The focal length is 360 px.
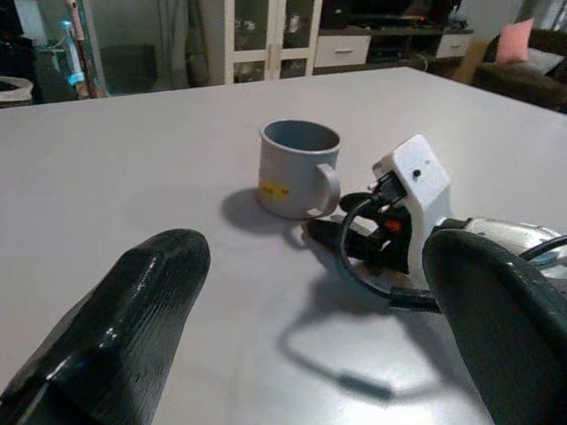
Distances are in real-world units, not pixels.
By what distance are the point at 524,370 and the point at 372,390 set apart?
18.9cm

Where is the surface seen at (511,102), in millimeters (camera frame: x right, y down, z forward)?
(546, -271, 882)

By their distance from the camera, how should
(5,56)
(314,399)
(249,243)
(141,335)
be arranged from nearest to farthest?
(141,335), (314,399), (249,243), (5,56)

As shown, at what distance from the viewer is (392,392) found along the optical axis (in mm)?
233

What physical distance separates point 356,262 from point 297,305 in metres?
0.077

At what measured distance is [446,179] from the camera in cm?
28.9

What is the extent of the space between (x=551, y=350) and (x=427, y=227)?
0.733ft

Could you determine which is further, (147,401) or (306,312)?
(306,312)

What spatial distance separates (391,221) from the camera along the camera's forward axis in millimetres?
294

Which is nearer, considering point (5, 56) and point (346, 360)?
point (346, 360)

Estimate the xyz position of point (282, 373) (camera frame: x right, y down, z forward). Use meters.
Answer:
(-0.004, 0.105, 0.235)

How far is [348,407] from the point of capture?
0.728 feet

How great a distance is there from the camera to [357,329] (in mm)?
271

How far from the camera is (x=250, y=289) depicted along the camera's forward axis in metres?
0.291

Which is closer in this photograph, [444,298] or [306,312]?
[444,298]

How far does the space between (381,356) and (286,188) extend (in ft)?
0.577

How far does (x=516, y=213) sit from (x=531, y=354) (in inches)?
17.03

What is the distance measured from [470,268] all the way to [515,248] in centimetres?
21.2

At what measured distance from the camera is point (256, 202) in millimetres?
392

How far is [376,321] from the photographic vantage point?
279 mm

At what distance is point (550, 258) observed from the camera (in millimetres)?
247

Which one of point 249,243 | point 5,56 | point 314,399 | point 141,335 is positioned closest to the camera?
point 141,335

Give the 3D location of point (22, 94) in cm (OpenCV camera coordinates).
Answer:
(-47.1, -21.0, 63.5)
